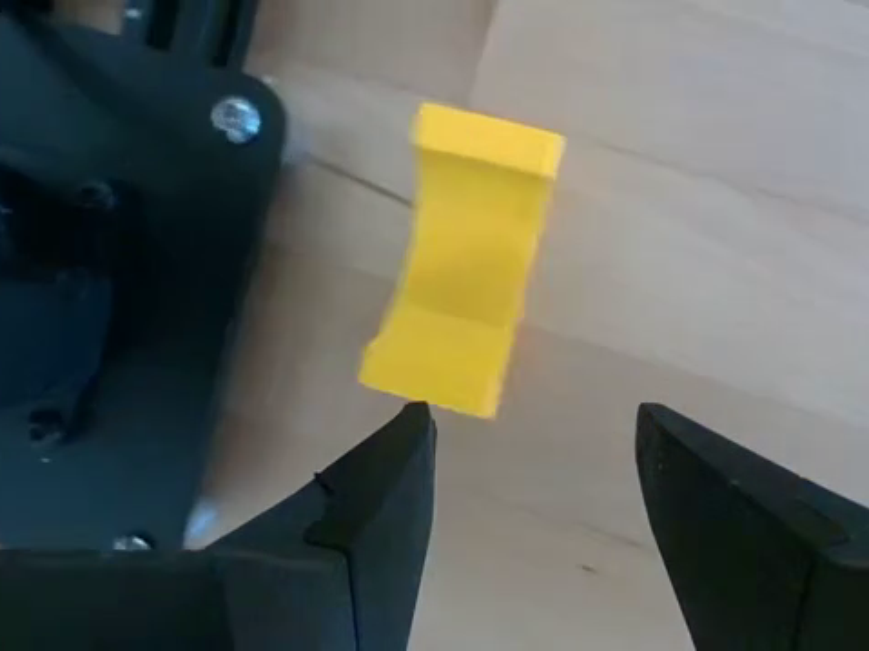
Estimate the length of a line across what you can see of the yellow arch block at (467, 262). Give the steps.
True size ≈ 2.8 cm
Endpoints: (411, 248), (527, 277)
Size in pixels = sqrt((527 - 411)^2 + (277 - 248)^2) = 120 px
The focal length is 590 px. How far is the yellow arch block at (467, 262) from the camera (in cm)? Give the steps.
Distance from the camera = focal length * true size / size in pixels = 590 * 2.8 / 120 = 13.8 cm
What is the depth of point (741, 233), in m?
0.142
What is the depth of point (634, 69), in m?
0.140
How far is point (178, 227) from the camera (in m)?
0.133
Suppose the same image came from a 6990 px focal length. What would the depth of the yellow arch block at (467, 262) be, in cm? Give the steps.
Distance from the camera = focal length * true size / size in pixels = 6990 * 2.8 / 120 = 163.1 cm
